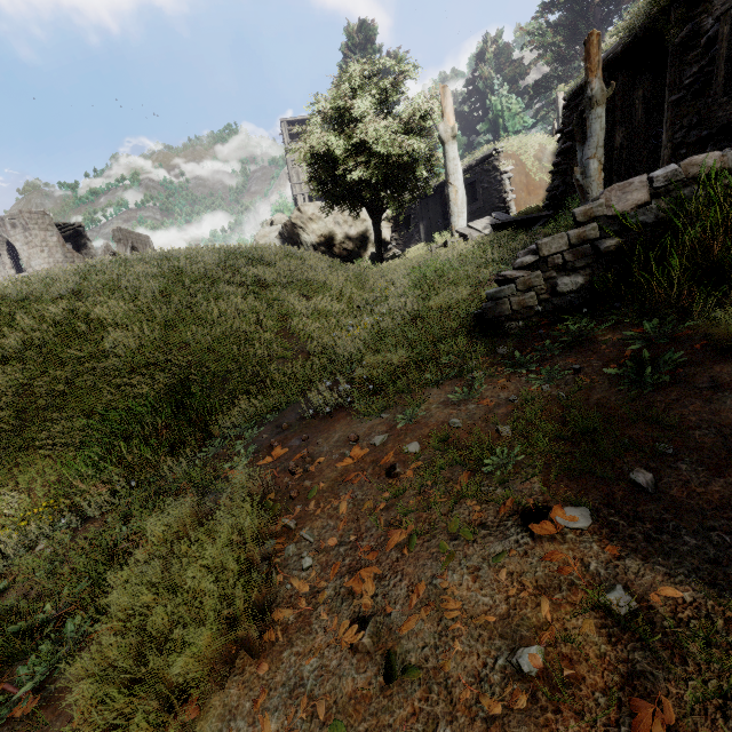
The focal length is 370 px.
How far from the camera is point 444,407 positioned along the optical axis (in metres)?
2.51

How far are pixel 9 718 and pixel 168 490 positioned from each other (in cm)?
152

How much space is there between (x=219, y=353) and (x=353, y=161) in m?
11.6

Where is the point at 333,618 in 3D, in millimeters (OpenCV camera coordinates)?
(-127, 985, 1430)

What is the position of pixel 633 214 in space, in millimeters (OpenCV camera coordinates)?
(2035, -1155, 2789)

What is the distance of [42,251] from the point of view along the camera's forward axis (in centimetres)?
2827

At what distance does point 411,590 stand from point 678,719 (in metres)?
0.78

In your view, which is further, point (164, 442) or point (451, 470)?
point (164, 442)

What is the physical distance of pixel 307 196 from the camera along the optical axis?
32344 millimetres

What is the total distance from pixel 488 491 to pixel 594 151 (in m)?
4.37

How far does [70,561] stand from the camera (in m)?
2.77

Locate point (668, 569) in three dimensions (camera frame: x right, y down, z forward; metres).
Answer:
(0.94, 0.63, 1.13)

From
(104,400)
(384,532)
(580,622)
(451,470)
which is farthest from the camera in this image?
(104,400)

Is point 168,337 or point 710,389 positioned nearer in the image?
point 710,389

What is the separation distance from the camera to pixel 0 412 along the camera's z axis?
200 inches

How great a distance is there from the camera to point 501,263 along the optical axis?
608cm

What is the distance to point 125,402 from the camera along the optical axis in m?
4.56

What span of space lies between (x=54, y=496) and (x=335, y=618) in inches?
181

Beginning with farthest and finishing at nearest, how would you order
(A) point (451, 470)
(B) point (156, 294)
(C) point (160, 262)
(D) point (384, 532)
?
(C) point (160, 262)
(B) point (156, 294)
(A) point (451, 470)
(D) point (384, 532)

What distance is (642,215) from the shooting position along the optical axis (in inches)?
109

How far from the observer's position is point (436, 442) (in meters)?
2.05

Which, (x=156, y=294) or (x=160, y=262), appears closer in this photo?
(x=156, y=294)

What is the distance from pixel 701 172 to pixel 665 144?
4.61 meters
